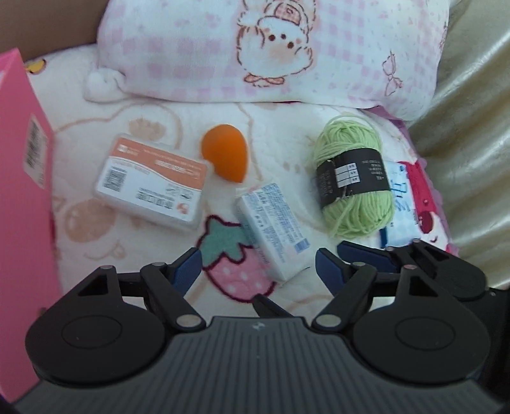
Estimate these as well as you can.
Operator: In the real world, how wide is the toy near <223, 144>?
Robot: 41 millimetres
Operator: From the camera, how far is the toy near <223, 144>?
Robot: 200 millimetres
